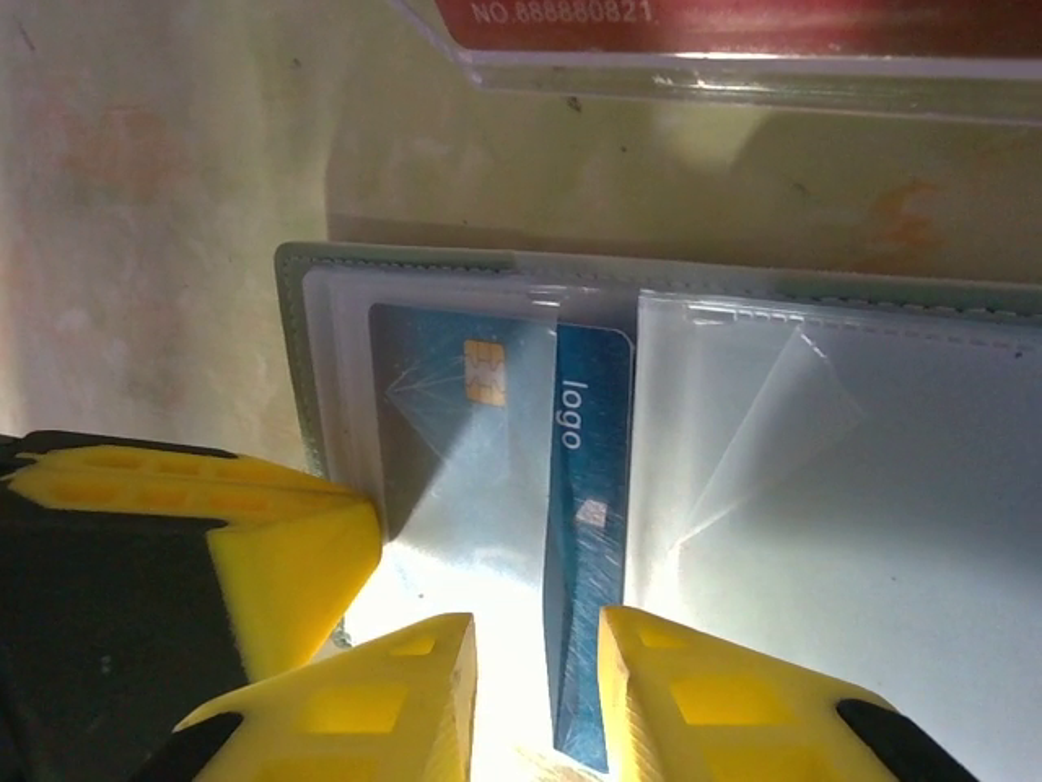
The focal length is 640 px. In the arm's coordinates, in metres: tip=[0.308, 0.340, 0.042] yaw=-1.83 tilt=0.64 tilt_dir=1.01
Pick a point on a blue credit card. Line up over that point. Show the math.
Blue credit card: at (595, 357)
Where the gripper would land: (601, 582)
Offset right in the image ≈ 0.000 m
Offset up in the image ≈ 0.038 m
Image right, in the arm's axes = (cos(yaw), sin(yaw)) = (cos(-1.83), sin(-1.83)) = (-0.256, -0.967)
Image up, in the arm's axes = (-sin(yaw), cos(yaw)) = (0.967, -0.256)
Move = offset right × image right + offset up × image up = 0.000 × (-0.256, -0.967) + 0.038 × (0.967, -0.256) = (0.037, -0.010) m
Target = tip + move = (0.308, 0.340) + (0.037, -0.010) = (0.345, 0.330) m
Length of the move = √(0.037² + (-0.010)²) = 0.038 m
Lined up to begin with (within 0.02 m)? 0.038 ≥ 0.02, so no
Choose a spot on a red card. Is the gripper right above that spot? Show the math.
Red card: at (831, 28)
Where the gripper would land: (601, 582)
Offset right in the image ≈ 0.031 m
Offset up in the image ≈ 0.079 m
Image right, in the arm's axes = (cos(yaw), sin(yaw)) = (cos(-1.83), sin(-1.83)) = (-0.256, -0.967)
Image up, in the arm's axes = (-sin(yaw), cos(yaw)) = (0.967, -0.256)
Move = offset right × image right + offset up × image up = 0.031 × (-0.256, -0.967) + 0.079 × (0.967, -0.256) = (0.068, -0.050) m
Target = tip + move = (0.308, 0.340) + (0.068, -0.050) = (0.376, 0.290) m
Length of the move = √(0.068² + (-0.050)²) = 0.084 m
Lined up (within 0.02 m)? 0.084 ≥ 0.02, so no
